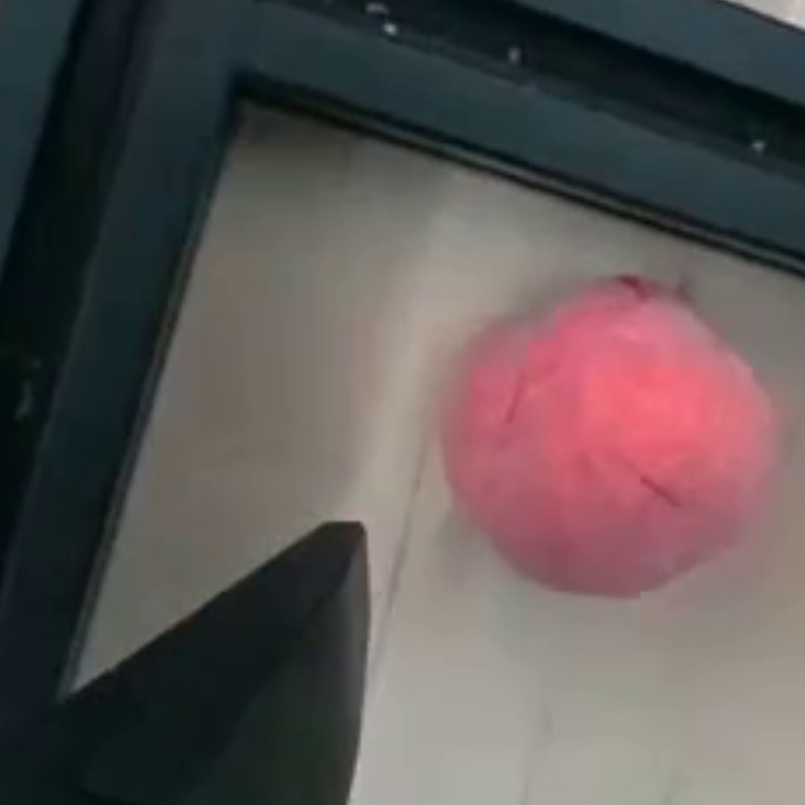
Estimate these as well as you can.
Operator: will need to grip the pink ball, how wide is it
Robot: I'd estimate 1.3 inches.
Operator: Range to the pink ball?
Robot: 4.3 inches, roughly.
